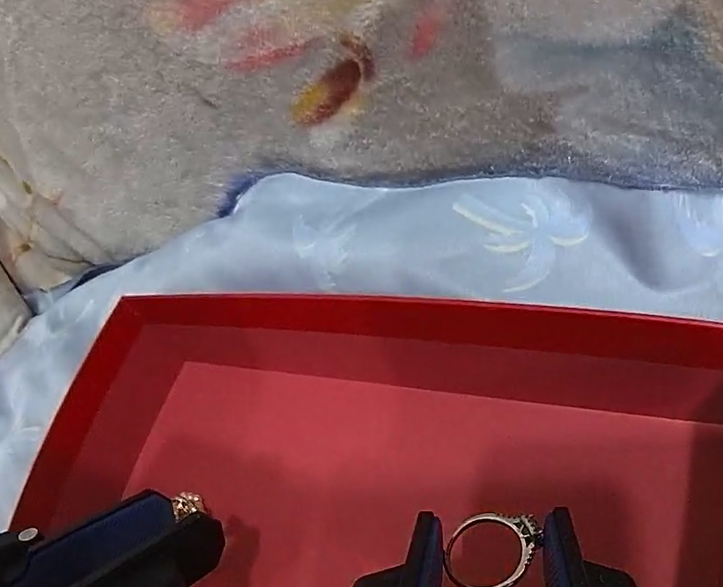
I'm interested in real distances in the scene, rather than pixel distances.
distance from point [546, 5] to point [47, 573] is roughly 215 millimetres
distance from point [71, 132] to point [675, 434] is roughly 341 millimetres
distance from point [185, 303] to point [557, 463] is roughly 150 millimetres
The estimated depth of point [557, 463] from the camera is 148 millimetres.
